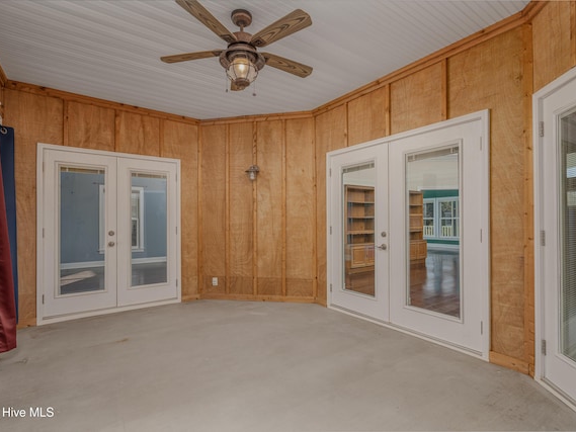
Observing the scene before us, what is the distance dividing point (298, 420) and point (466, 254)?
2.18 m

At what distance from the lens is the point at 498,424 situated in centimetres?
195

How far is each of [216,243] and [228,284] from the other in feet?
2.37

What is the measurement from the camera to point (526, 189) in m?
2.57

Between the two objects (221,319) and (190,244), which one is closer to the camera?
(221,319)

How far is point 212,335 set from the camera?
3.49 meters

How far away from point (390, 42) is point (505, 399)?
3164 millimetres

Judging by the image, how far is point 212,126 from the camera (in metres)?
5.23

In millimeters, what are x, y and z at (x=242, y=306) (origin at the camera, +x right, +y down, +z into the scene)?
(-700, 1379, 4720)

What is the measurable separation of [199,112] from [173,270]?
256 centimetres

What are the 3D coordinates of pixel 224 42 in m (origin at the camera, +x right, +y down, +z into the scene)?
(-0.63, -1.70, 3.03)

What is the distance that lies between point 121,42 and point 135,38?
0.17 m

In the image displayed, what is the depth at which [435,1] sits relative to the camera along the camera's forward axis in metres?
2.48

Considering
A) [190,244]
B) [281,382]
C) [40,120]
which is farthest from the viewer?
[190,244]

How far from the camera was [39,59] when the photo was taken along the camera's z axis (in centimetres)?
323

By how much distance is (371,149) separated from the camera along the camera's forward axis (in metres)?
3.97

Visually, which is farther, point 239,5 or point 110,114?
point 110,114

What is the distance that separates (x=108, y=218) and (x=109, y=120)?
140 centimetres

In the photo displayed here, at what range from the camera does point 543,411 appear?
2077mm

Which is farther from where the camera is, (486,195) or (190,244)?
(190,244)

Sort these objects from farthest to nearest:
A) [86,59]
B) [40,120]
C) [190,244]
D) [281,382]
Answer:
[190,244], [40,120], [86,59], [281,382]

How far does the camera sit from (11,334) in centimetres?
303

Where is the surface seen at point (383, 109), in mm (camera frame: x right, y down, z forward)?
(1168, -1308, 3811)
